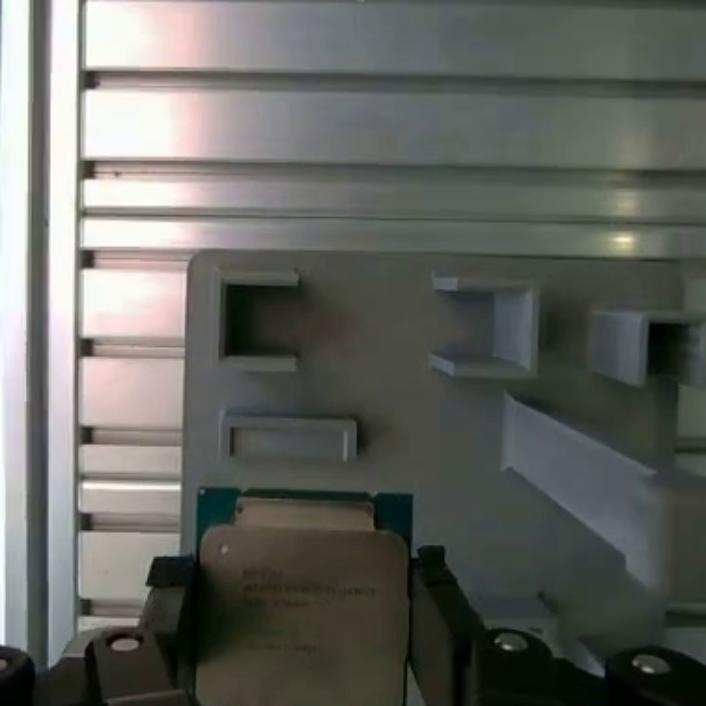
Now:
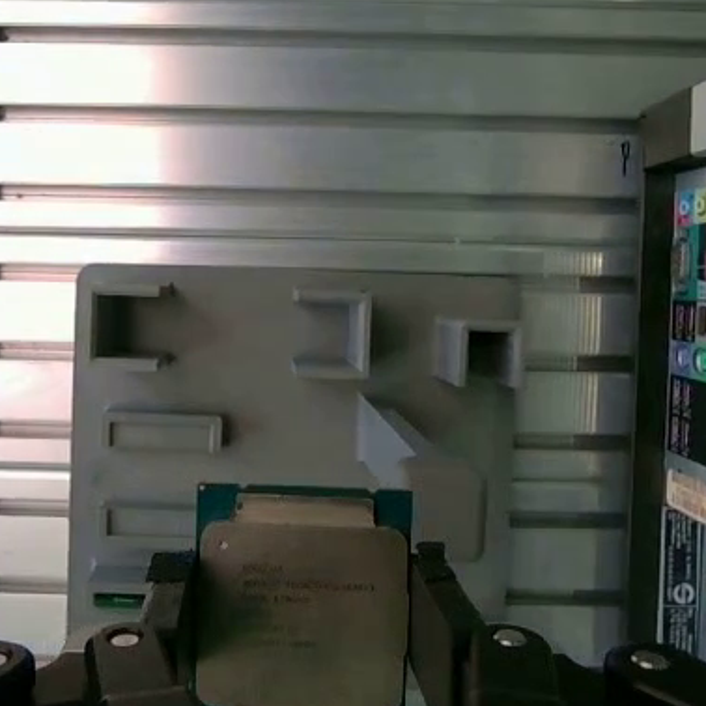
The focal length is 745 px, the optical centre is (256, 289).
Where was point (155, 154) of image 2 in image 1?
[273, 125]
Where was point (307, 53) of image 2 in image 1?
[443, 11]
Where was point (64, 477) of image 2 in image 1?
[174, 488]
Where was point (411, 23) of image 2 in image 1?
out of view
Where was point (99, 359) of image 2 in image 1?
[228, 357]
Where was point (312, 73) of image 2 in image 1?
[450, 34]
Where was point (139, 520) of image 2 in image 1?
hidden
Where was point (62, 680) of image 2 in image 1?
on the gripper
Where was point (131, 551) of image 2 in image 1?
hidden
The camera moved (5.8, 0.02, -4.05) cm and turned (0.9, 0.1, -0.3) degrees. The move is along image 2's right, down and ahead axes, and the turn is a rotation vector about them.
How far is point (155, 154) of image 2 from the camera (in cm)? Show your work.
Same point in image 1: (273, 125)
Lens distortion: small
Corrected for the turn = (273, 125) rotated by (-0.9, -0.1, 0.3) degrees = (272, 137)
Parallax in x = 272 - 155 = 117 px
Pixels from centre = 272 - 256 = 16 px
Depth = (focal length × move right - pixels from centre × move ahead) / parallax = (745 × 5.8 - 16 × (-4.05)) / 117 = (4321 - (-64.8)) / 117 = 4385.8 / 117 = 37.5 cm
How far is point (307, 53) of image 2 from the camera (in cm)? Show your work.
Same point in image 1: (443, 11)
Lens distortion: small
Corrected for the turn = (443, 11) rotated by (-0.9, -0.1, 0.3) degrees = (442, 25)
Parallax in x = 442 - 307 = 135 px
Pixels from centre = 442 - 256 = 186 px
Depth = (focal length × move right - pixels from centre × move ahead) / parallax = (745 × 5.8 - 186 × (-4.05)) / 135 = (4321 - (-753.3)) / 135 = 5074.3 / 135 = 37.6 cm
